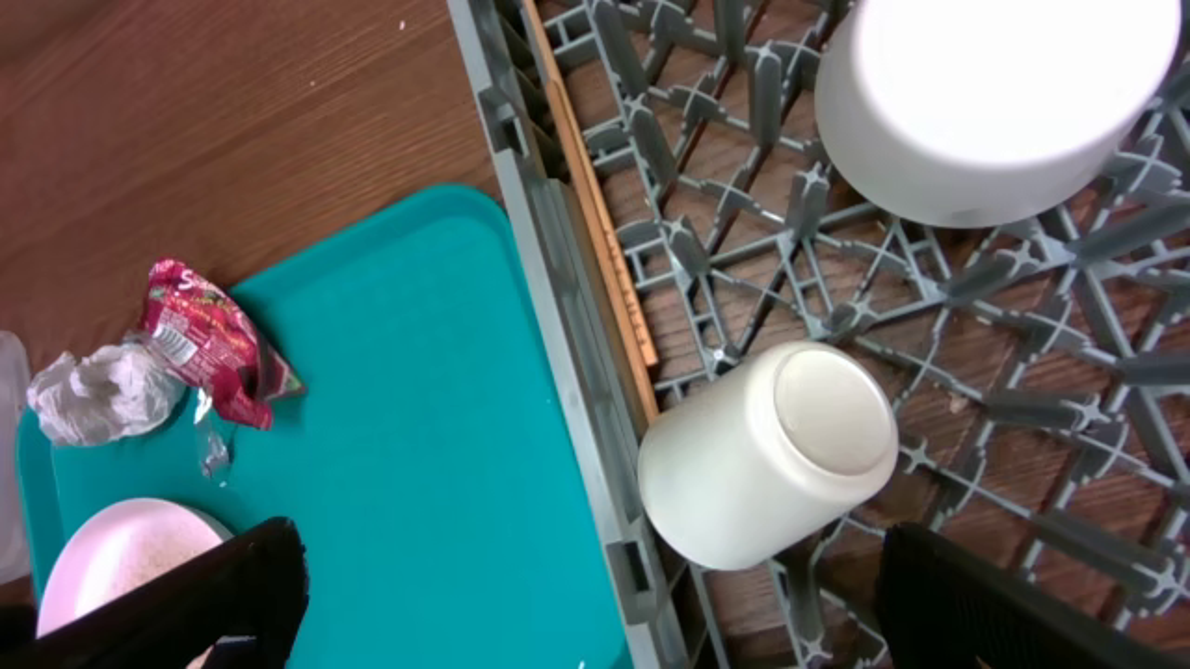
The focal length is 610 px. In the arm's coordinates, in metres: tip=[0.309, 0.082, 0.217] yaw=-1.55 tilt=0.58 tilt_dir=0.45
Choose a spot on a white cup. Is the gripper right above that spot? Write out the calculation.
White cup: pixel (980, 93)
Spot straight below the gripper: (682, 461)
Error right in the picture ≈ 0.103 m
Error up in the picture ≈ 0.127 m
Picture right, in the arm's axes = (cos(yaw), sin(yaw)) = (cos(-1.55), sin(-1.55)) = (0.021, -1.000)
Picture up, in the arm's axes = (-sin(yaw), cos(yaw)) = (1.000, 0.021)
Move = error right × picture right + error up × picture up = 0.103 × (0.021, -1.000) + 0.127 × (1.000, 0.021) = (0.129, -0.100) m
Target = tip + move = (0.309, 0.082) + (0.129, -0.100) = (0.438, -0.018) m
Distance to move = √(0.129² + (-0.100)²) = 0.163 m
Lined up (within 0.02 m)? 0.163 ≥ 0.02, so no
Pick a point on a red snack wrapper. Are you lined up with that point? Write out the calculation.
Red snack wrapper: pixel (199, 333)
Spot straight below the gripper: (682, 461)
Error right in the picture ≈ -0.312 m
Error up in the picture ≈ 0.057 m
Picture right, in the arm's axes = (cos(yaw), sin(yaw)) = (cos(-1.55), sin(-1.55)) = (0.021, -1.000)
Picture up, in the arm's axes = (-sin(yaw), cos(yaw)) = (1.000, 0.021)
Move = error right × picture right + error up × picture up = -0.312 × (0.021, -1.000) + 0.057 × (1.000, 0.021) = (0.050, 0.313) m
Target = tip + move = (0.309, 0.082) + (0.050, 0.313) = (0.359, 0.395) m
Distance to move = √(0.050² + 0.313²) = 0.317 m
Lined up (within 0.02 m)? 0.317 ≥ 0.02, so no
